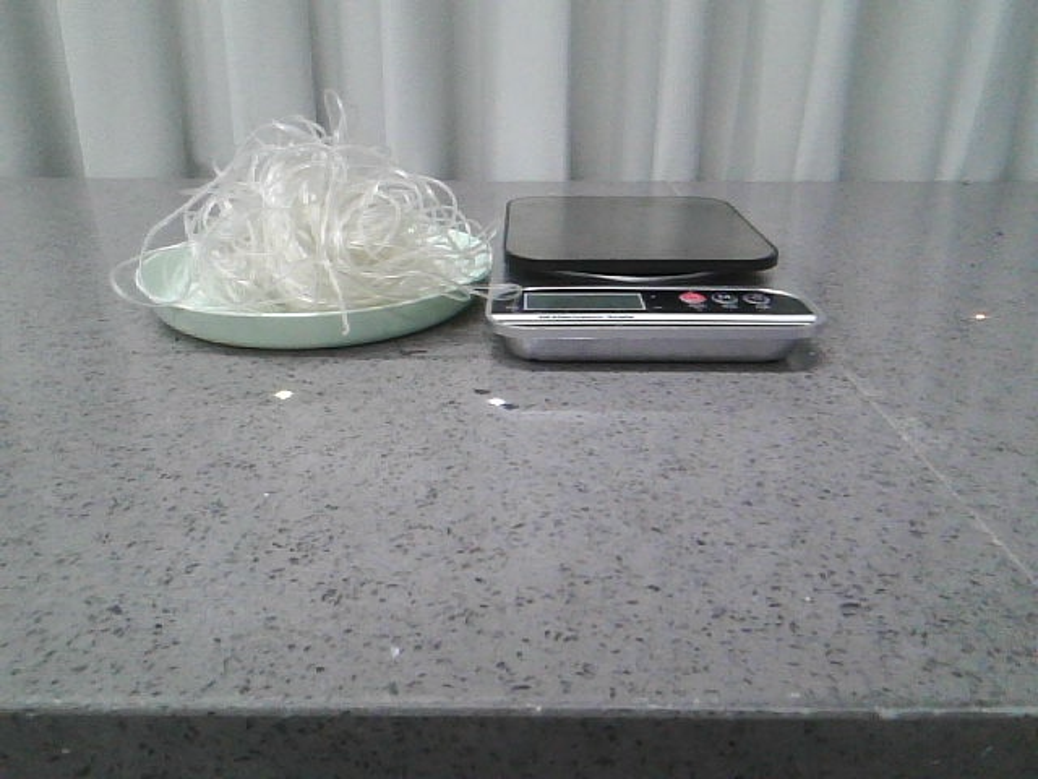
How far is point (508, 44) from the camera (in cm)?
73.9
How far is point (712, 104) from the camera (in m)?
0.783
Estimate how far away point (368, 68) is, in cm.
78.0
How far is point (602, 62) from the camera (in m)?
0.801
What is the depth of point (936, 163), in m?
0.780
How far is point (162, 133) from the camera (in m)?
0.767
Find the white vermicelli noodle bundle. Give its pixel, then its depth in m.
(377, 228), 0.349 m
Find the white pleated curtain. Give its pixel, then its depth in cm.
(526, 98), 74.3 cm
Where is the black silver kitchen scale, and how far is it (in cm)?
(665, 278), 38.5 cm
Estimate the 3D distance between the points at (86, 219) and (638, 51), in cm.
61.5
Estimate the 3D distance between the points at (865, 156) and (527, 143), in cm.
35.3
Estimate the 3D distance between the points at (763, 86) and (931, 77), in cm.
16.2
